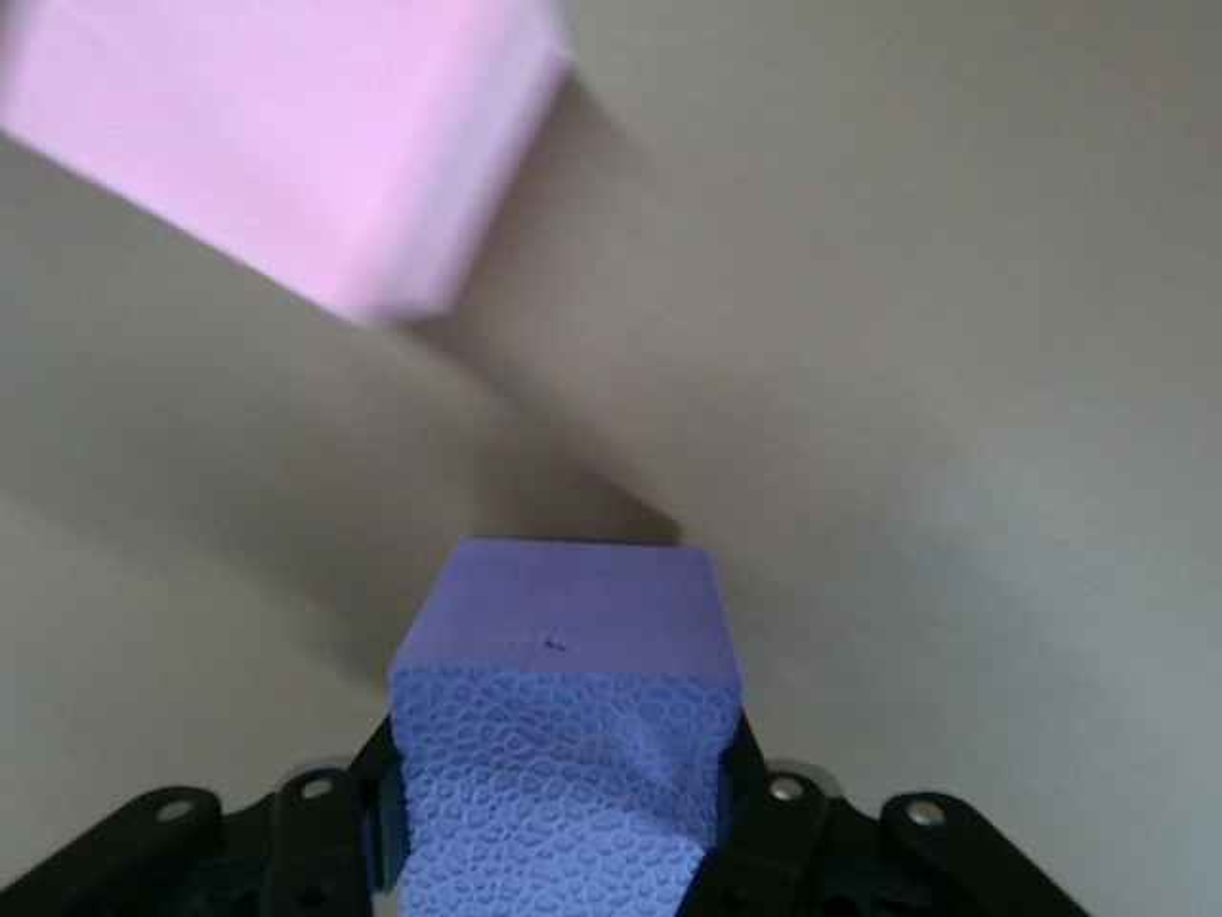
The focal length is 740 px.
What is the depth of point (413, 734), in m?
0.122
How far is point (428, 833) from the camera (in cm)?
12.4
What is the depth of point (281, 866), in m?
0.089
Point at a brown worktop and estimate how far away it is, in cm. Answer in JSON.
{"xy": [917, 383], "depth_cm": 18.0}
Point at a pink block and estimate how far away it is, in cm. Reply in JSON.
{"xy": [287, 136], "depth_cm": 11.1}
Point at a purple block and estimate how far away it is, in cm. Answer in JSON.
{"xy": [566, 717], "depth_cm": 11.8}
